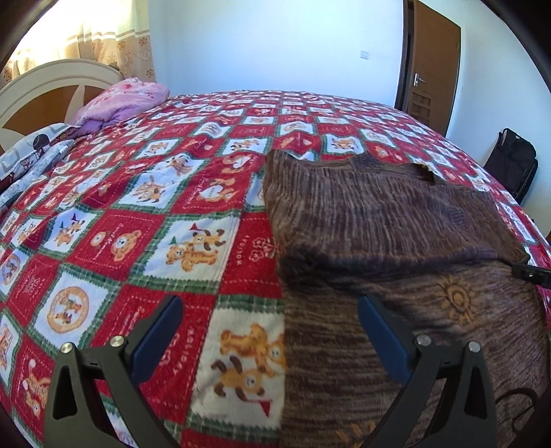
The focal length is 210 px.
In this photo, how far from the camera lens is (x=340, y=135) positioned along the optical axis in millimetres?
381

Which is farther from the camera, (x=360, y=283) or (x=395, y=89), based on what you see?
(x=395, y=89)

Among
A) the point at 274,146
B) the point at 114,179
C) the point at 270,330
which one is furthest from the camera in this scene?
the point at 274,146

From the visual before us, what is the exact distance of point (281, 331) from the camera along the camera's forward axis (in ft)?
0.41

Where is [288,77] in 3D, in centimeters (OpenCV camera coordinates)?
(18.7, -155.1, 164.8)

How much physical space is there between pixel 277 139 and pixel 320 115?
0.27 meters

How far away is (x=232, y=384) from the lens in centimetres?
9.9

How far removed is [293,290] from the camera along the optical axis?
13.9 centimetres

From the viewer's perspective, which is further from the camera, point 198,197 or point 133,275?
point 198,197

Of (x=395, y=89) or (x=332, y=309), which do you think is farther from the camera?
(x=395, y=89)

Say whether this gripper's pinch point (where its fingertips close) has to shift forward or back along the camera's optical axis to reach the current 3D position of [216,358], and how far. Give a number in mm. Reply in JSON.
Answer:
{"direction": "back", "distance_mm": 20}

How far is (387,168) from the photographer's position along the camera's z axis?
0.946 feet

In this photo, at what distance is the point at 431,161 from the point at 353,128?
205 mm

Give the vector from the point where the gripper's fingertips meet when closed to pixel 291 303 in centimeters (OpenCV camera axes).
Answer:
(1.4, 1.0, 0.0)

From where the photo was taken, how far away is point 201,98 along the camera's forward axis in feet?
3.02

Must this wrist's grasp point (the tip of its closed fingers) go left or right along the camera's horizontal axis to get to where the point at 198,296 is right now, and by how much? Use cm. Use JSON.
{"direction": "left", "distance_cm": 5.1}

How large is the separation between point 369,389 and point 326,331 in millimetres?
48

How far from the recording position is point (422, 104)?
1484mm

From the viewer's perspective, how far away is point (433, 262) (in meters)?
0.14

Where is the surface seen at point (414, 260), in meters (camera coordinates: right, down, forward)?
(0.117, 0.021, 0.140)

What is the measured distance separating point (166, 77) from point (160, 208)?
228.1 cm

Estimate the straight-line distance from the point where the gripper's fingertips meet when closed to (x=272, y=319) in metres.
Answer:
0.02

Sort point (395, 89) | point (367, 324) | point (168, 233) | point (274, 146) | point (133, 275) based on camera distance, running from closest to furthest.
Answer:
1. point (367, 324)
2. point (133, 275)
3. point (168, 233)
4. point (274, 146)
5. point (395, 89)

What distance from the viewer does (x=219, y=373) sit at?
104 mm

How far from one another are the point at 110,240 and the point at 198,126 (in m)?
0.38

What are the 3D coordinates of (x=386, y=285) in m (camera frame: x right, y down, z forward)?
(0.087, 0.037, 0.135)

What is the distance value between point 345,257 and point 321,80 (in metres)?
2.23
